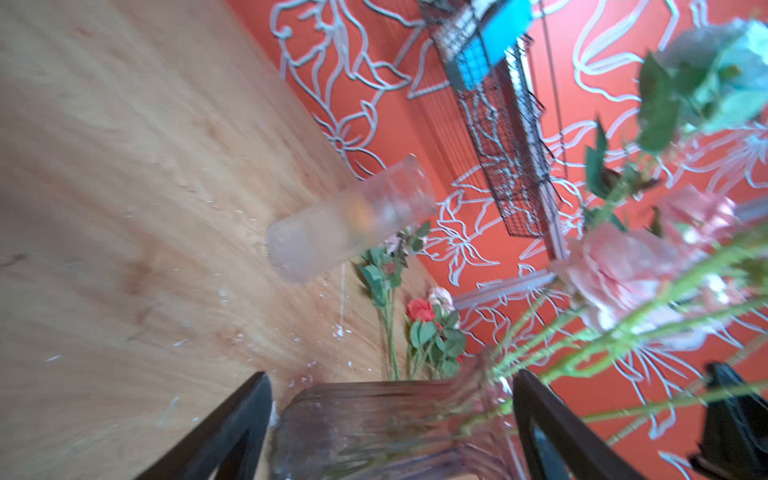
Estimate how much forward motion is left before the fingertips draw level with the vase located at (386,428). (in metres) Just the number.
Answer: 0.065
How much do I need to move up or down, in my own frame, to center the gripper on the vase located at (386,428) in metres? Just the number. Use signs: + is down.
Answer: 0.141
